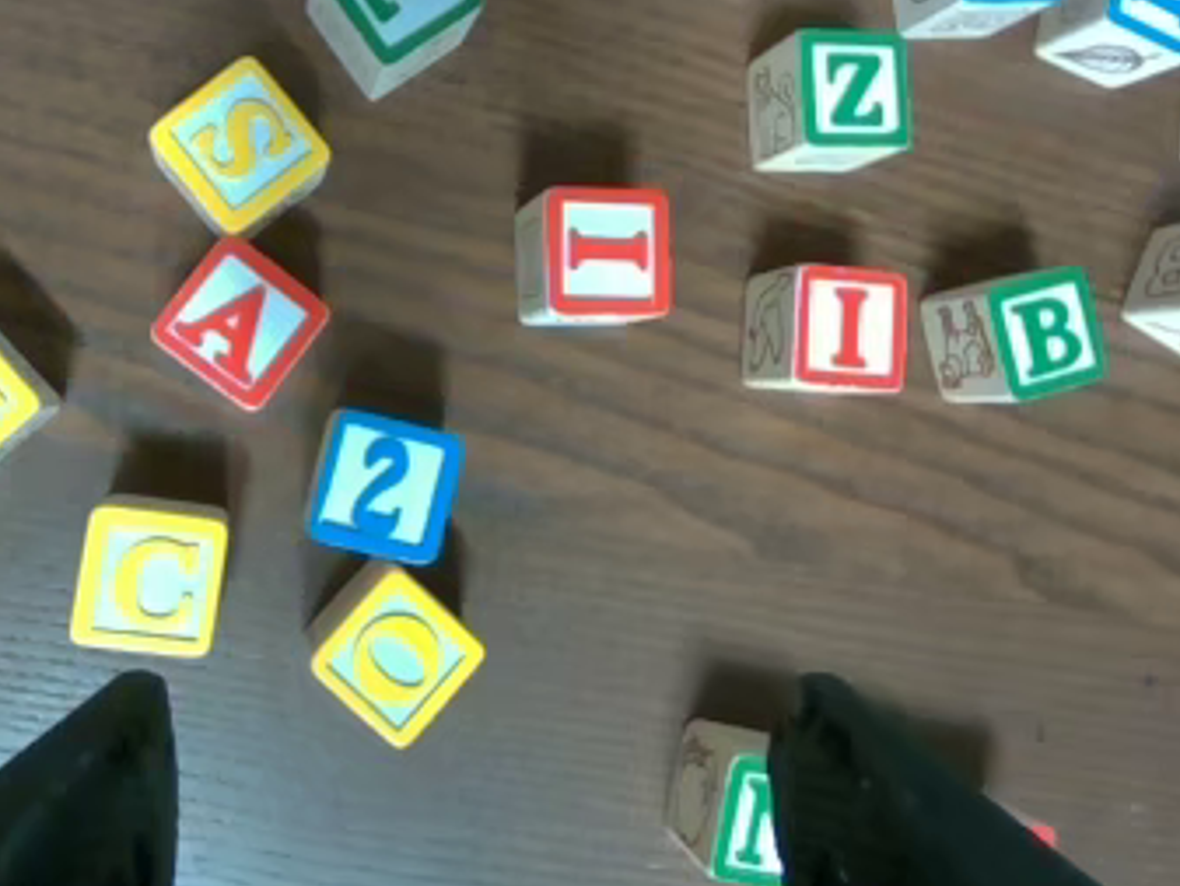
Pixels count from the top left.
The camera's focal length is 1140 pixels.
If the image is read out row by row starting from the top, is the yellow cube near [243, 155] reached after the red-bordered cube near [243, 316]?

no

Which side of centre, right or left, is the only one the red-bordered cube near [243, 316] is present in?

left

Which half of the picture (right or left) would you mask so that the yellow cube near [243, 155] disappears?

left

